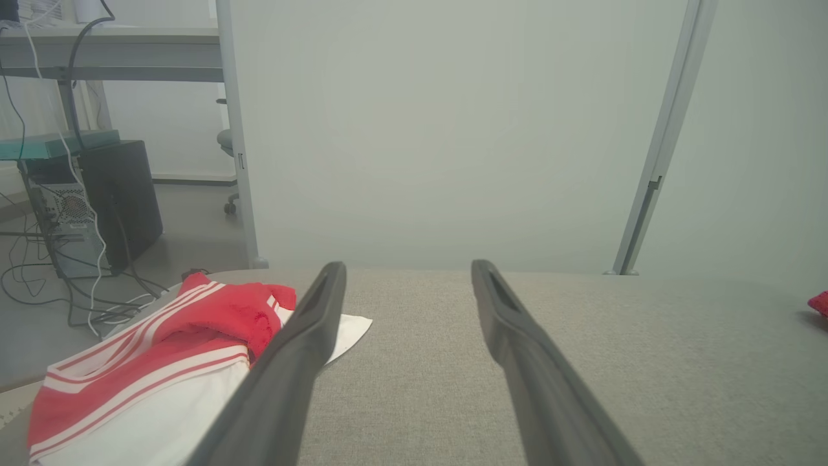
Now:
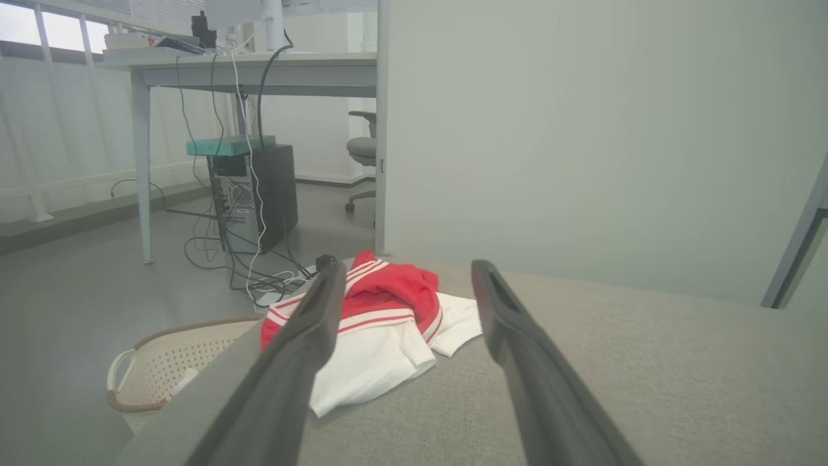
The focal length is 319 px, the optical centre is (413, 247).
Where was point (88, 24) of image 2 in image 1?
out of view
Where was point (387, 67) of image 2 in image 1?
[232, 46]
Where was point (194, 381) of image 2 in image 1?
out of view
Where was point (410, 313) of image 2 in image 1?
[241, 351]
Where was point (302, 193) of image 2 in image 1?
[165, 196]
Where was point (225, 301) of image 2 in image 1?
[63, 342]
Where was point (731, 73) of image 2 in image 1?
[575, 63]
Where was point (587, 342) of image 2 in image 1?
[453, 344]
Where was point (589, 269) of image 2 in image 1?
[471, 255]
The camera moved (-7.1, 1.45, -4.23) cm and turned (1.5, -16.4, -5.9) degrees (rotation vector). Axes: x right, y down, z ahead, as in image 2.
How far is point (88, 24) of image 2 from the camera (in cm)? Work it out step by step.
Same point in image 1: out of view, so can't triangulate
Estimated depth: about 163.1 cm
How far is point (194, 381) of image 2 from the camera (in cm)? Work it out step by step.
Same point in image 1: out of view, so can't triangulate
Estimated depth: about 32.3 cm
